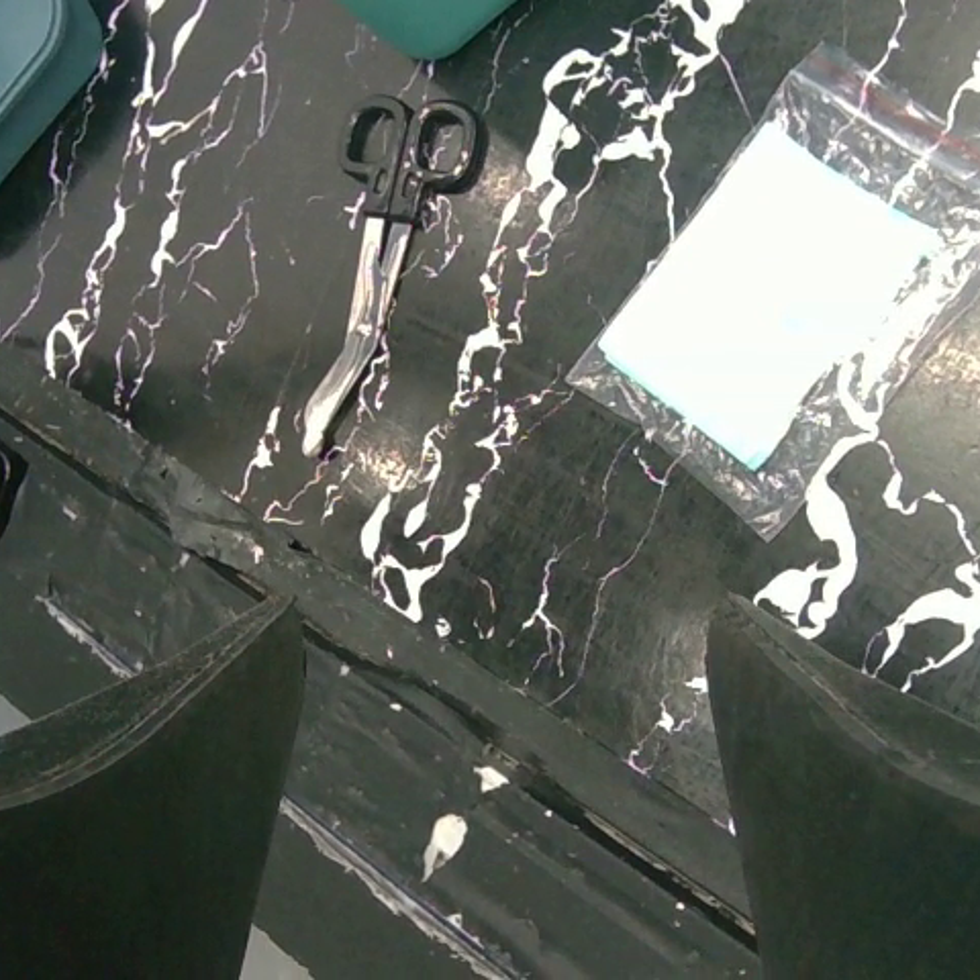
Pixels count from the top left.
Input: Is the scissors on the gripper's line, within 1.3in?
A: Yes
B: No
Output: B: No
